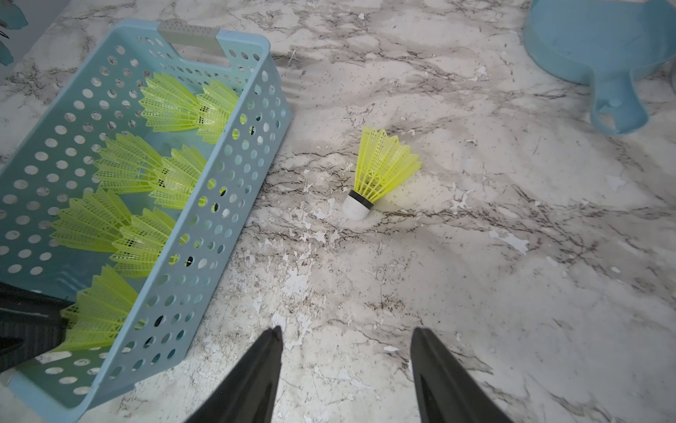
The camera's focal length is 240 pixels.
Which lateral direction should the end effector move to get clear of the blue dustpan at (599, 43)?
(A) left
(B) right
A
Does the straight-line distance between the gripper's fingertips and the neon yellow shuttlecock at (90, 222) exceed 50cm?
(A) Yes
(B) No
B
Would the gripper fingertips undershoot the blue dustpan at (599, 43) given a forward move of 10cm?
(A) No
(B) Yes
B
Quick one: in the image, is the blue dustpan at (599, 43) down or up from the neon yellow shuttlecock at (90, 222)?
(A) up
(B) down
A
